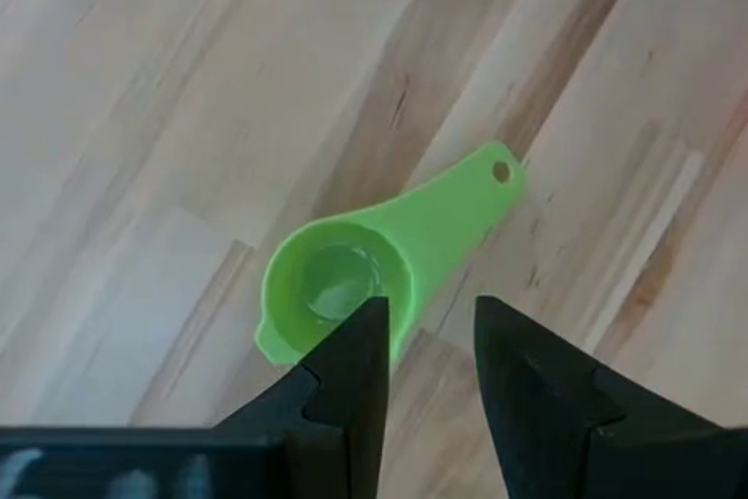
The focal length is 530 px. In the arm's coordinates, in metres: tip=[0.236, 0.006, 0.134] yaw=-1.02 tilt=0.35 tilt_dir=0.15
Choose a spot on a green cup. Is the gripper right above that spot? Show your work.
Green cup: pixel (353, 272)
Going straight down, the gripper lands at: (370, 264)
Gap right in the image ≈ -0.008 m
Gap up in the image ≈ -0.003 m
Image right, in the arm's axes = (cos(yaw), sin(yaw)) = (cos(-1.02), sin(-1.02)) = (0.523, -0.852)
Image up, in the arm's axes = (-sin(yaw), cos(yaw)) = (0.852, 0.523)
Move = gap right × image right + gap up × image up = -0.008 × (0.523, -0.852) + (-0.003) × (0.852, 0.523) = (-0.007, 0.005) m
New position = tip + move = (0.236, 0.006) + (-0.007, 0.005) = (0.229, 0.011) m
Length of the move = √((-0.007)² + 0.005²) = 0.009 m
Lined up (within 0.02 m)? 0.009 < 0.02, so yes
